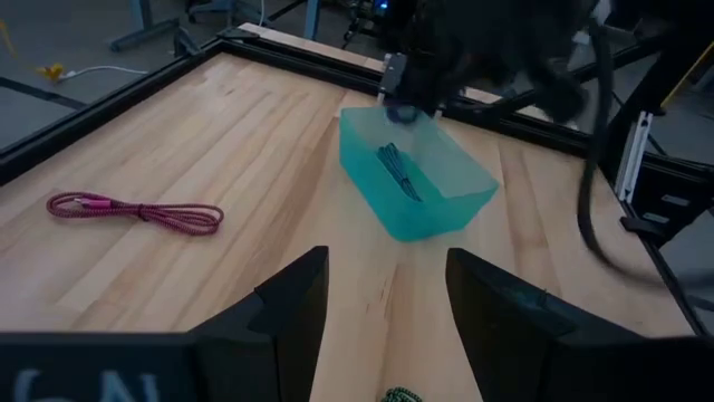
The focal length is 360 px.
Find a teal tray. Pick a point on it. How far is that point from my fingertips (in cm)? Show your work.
Where the fingertips would meet: at (392, 267), depth ≈ 11.0 cm
Teal tray: at (454, 185), depth ≈ 46.5 cm
Forward = object depth - fingertip depth = 46.5 - 11.0 = 35.5 cm
Right of the fingertips ≈ 11.2 cm
Down from the fingertips ≈ -4.2 cm
Distance = √(forward² + right² + down²) = √(35.5² + 11.2² + (-4.2)²) = 37.5 cm
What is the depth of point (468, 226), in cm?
44.8
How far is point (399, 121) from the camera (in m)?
0.50
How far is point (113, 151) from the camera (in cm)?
41.3
